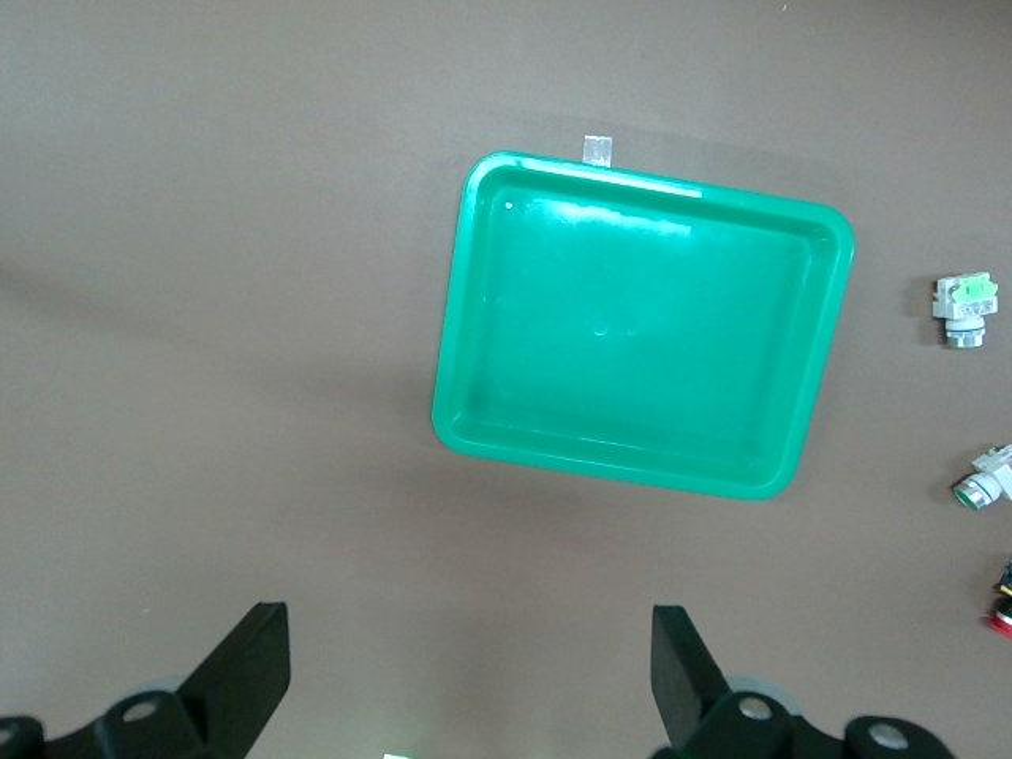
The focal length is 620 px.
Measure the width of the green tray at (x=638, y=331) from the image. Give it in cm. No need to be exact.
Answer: ~33 cm
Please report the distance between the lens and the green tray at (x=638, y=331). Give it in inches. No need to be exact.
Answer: ~22 in
